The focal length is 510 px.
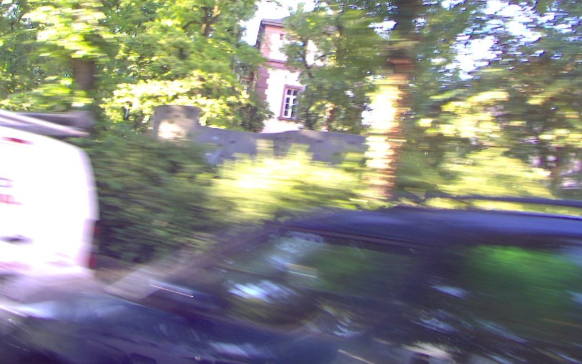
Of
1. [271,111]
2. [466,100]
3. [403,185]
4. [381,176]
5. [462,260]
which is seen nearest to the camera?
[462,260]

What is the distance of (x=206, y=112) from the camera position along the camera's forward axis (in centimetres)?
2516

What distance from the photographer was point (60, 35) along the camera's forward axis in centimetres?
733

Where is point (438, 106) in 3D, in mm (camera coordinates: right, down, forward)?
(3490, -1756, 13021)

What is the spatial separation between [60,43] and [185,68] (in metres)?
13.1

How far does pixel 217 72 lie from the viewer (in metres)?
21.4

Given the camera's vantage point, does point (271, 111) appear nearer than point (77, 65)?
No

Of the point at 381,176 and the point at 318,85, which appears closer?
the point at 381,176

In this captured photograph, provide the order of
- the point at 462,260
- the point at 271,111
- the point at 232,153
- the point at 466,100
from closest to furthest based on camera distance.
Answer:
1. the point at 462,260
2. the point at 466,100
3. the point at 232,153
4. the point at 271,111

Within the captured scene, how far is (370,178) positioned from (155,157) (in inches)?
122

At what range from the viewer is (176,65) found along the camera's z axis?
20.7 m

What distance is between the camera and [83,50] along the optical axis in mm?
7720

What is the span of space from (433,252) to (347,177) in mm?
5861

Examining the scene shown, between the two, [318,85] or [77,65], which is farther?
[318,85]

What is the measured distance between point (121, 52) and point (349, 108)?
19902 mm

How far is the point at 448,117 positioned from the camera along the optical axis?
1281cm

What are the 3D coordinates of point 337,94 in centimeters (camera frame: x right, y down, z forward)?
(190, -358, 2236)

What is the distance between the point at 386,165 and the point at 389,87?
0.98 m

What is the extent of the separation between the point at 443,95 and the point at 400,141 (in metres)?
6.44

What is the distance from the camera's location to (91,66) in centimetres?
793

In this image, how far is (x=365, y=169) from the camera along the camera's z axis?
23.8 feet

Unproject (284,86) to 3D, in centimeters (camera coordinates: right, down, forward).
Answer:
(-61, -699, 3941)

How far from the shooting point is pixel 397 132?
7.05 metres
